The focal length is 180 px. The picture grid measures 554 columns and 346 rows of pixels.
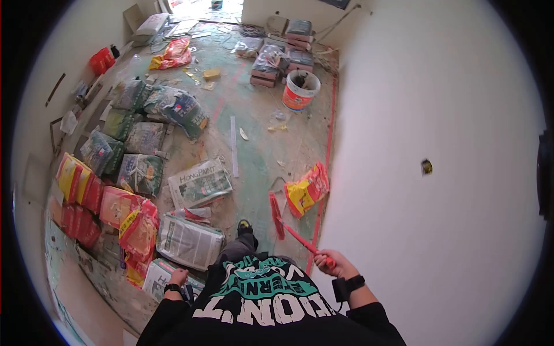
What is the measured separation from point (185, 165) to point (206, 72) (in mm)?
1243

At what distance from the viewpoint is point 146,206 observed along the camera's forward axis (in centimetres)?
111.8

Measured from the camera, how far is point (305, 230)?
4.805 feet

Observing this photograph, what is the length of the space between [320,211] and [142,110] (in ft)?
6.66

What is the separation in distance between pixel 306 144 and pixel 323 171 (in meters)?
0.33

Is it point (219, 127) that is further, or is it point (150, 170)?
point (219, 127)

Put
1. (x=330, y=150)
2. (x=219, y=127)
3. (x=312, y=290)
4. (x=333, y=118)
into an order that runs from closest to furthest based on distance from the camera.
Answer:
1. (x=312, y=290)
2. (x=219, y=127)
3. (x=330, y=150)
4. (x=333, y=118)

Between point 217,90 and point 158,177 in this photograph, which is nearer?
point 158,177

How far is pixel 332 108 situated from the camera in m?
1.98

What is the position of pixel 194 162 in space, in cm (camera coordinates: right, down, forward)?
(-76.0, -11.9, 143.1)

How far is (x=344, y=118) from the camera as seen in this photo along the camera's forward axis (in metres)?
1.71

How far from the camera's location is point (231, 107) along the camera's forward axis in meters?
1.65

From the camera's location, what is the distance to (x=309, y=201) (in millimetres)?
1508

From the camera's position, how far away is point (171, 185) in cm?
123.6

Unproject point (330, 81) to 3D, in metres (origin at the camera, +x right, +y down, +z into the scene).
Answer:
(0.673, -1.294, 2.114)

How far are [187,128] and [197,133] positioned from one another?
11.0cm

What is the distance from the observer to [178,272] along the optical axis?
1.712 feet

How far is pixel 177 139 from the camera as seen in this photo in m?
1.47

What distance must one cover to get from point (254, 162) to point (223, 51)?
5.943 feet

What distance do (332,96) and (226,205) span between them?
69.94 inches

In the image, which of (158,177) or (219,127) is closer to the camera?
(158,177)

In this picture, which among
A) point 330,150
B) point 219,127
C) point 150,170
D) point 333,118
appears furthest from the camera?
point 333,118

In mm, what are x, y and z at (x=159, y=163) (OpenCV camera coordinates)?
(-1074, -104, 1300)
